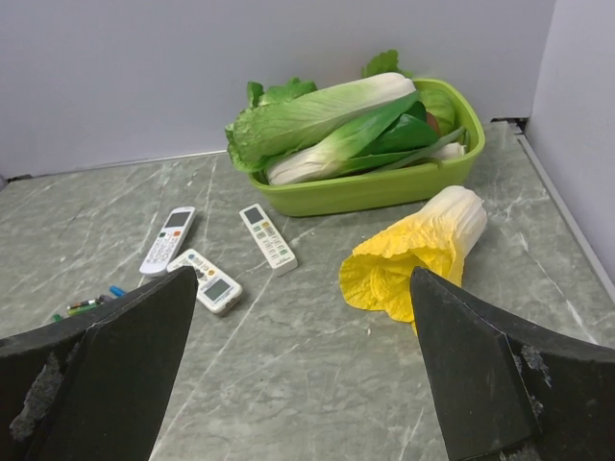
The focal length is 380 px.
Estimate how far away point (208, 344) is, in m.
0.464
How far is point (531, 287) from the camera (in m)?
0.438
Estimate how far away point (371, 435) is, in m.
0.358
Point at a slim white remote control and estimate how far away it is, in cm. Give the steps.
Position in the image: (279, 254)
Edges: (258, 244), (279, 232)
Size in pixels = sqrt((279 - 258)^2 + (244 - 232)^2) = 24 px
Real size ≈ 3.5 cm
Depth = focal length * real size / size in pixels = 380 * 3.5 / 24 = 55.4 cm
